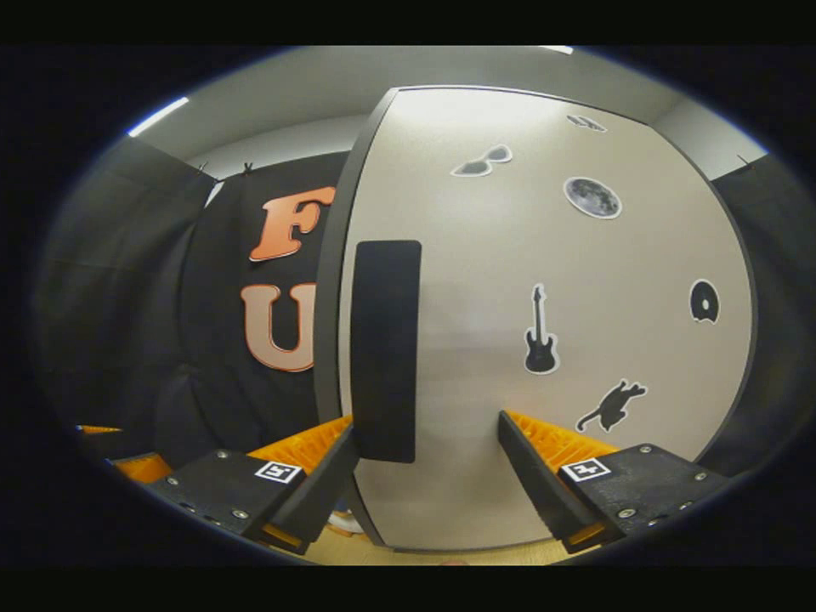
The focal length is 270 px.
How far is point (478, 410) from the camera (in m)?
0.16
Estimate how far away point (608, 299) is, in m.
0.17
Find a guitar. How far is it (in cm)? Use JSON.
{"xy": [535, 336], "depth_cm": 16.7}
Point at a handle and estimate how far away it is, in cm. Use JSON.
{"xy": [385, 348], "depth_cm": 12.5}
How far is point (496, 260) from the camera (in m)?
0.17
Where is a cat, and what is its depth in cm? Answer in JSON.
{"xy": [612, 405], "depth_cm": 15.9}
